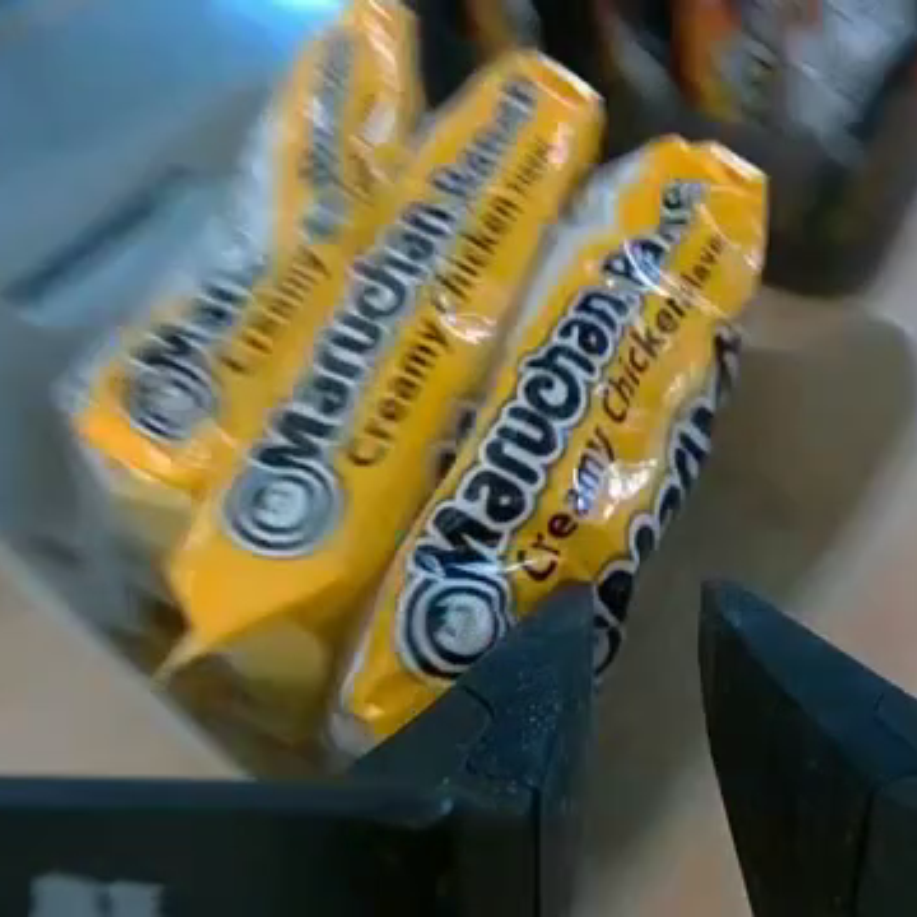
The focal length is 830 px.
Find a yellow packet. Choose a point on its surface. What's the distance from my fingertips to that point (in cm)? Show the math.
Where the fingertips would meet: pixel (642, 611), depth ≈ 11.0 cm
Yellow packet: pixel (306, 513), depth ≈ 11.9 cm
Forward = object depth − fingertip depth = 11.9 − 11.0 = 0.9 cm
Right of the fingertips ≈ -4.8 cm
Down from the fingertips ≈ -1.2 cm
Distance = √(forward² + right² + down²) = √(0.9² + (-4.8)² + (-1.2)²) = 5.0 cm
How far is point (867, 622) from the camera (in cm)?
21.2
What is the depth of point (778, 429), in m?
0.249
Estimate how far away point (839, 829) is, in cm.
6.3
